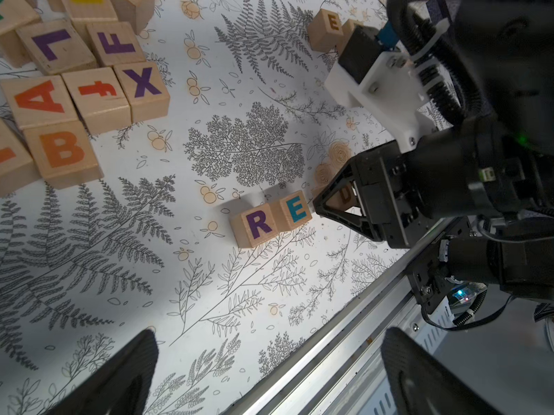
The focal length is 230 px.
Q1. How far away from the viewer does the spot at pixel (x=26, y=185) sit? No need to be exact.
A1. About 6 in

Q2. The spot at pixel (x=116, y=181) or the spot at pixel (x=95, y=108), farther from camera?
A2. The spot at pixel (x=116, y=181)

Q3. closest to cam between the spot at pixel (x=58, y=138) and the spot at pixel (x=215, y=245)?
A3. The spot at pixel (x=58, y=138)

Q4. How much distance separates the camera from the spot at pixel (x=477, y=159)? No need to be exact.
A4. About 5 in

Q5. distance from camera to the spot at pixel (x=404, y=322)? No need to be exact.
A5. About 13 in

